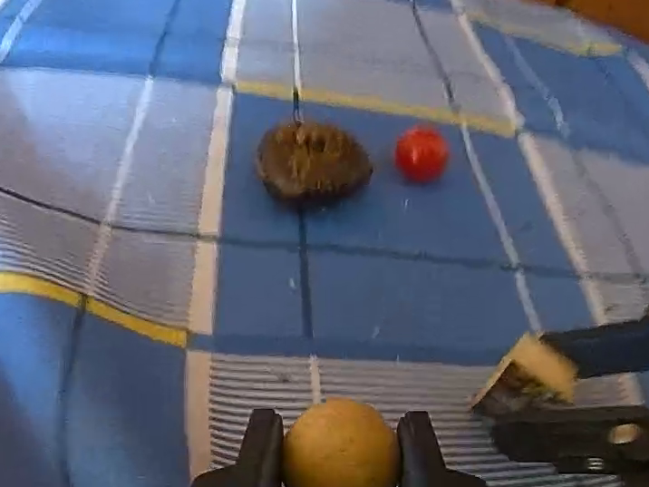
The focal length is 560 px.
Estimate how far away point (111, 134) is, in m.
0.237
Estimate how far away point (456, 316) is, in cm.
21.7
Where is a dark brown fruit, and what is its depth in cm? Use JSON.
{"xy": [303, 161], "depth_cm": 22.3}
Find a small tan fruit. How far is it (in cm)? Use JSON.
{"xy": [338, 452], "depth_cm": 10.7}
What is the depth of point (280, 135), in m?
0.230
